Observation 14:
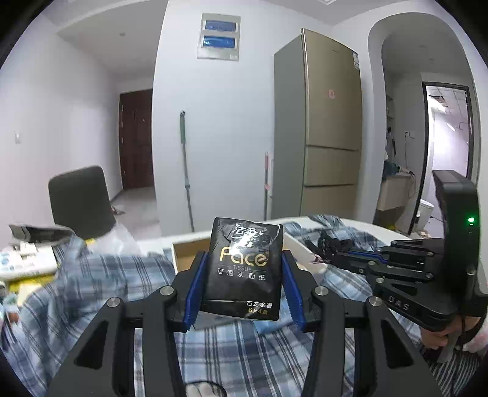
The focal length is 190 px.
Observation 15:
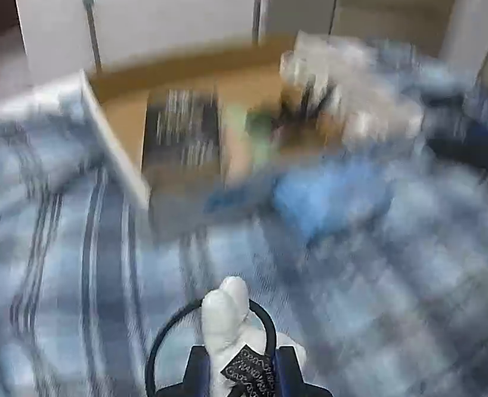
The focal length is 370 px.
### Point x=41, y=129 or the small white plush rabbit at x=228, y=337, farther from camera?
Point x=41, y=129.

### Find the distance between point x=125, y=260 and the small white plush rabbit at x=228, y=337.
About 11.6 cm.

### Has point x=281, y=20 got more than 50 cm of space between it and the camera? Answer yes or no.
Yes.

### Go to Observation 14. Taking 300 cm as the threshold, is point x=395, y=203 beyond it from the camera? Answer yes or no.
No.

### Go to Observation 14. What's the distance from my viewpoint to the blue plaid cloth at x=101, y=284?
About 21.5 cm.

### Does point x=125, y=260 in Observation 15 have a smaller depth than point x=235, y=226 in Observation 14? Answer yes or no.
No.

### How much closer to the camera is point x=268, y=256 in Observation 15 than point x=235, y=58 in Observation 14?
91.8 cm.

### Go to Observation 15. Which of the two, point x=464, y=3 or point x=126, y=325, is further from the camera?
Point x=464, y=3.

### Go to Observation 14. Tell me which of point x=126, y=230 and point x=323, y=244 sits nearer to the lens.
Point x=323, y=244.

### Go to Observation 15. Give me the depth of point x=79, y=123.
About 28.6 cm.

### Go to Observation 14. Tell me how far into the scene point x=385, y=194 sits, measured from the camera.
About 150.8 cm.

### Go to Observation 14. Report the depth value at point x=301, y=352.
About 17.7 cm.

